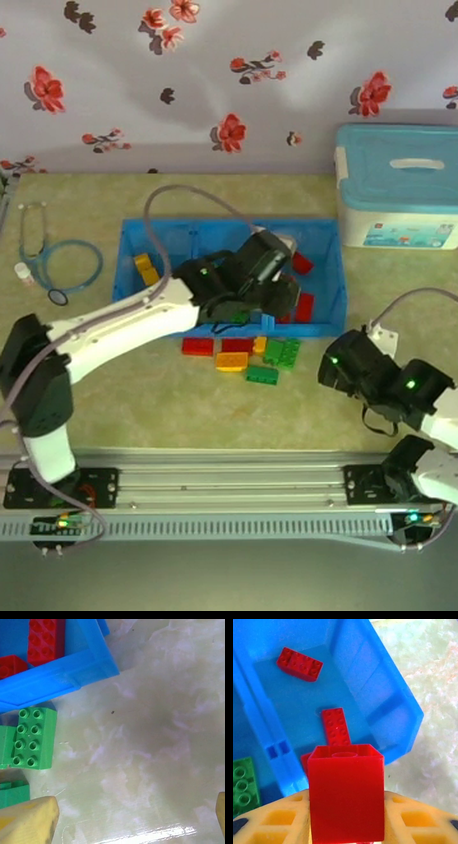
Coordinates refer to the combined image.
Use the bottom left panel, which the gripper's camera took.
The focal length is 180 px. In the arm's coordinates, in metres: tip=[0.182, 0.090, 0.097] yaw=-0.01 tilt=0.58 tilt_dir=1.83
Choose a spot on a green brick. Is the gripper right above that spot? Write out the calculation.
Green brick: pixel (31, 738)
Where the gripper would land: (153, 779)
Error right in the picture ≈ -0.119 m
Error up in the picture ≈ 0.044 m
Picture right, in the arm's axes = (cos(yaw), sin(yaw)) = (cos(-0.01), sin(-0.01)) = (1.000, -0.010)
Picture up, in the arm's axes = (-sin(yaw), cos(yaw)) = (0.010, 1.000)
Move = error right × picture right + error up × picture up = -0.119 × (1.000, -0.010) + 0.044 × (0.010, 1.000) = (-0.119, 0.045) m
Goal = tip + move = (0.182, 0.090) + (-0.119, 0.045) = (0.063, 0.135) m
Distance to move = √((-0.119)² + 0.045²) = 0.127 m
Lined up (within 0.02 m)? 0.127 ≥ 0.02, so no
